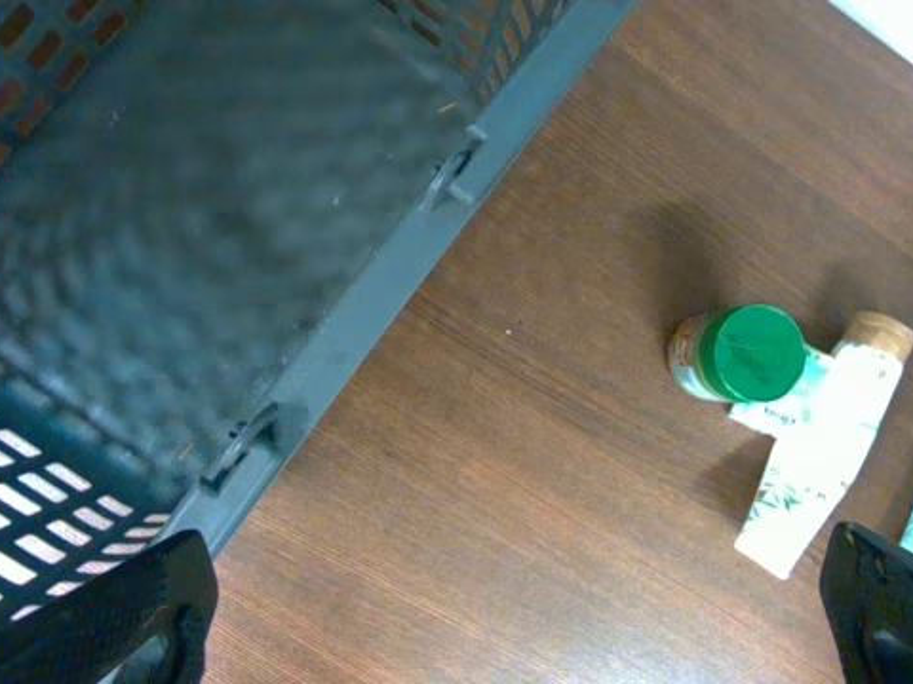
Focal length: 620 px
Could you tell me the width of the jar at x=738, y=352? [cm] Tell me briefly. 6.1 cm
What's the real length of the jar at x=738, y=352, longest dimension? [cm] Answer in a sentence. My estimate is 9.5 cm.
